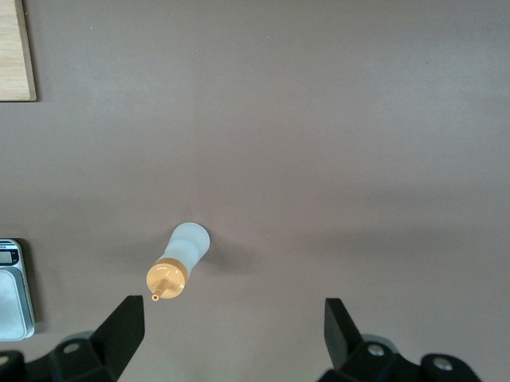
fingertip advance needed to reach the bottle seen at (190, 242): 32.9cm
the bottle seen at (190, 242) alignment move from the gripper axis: Left: 9.4cm, down: 5.9cm
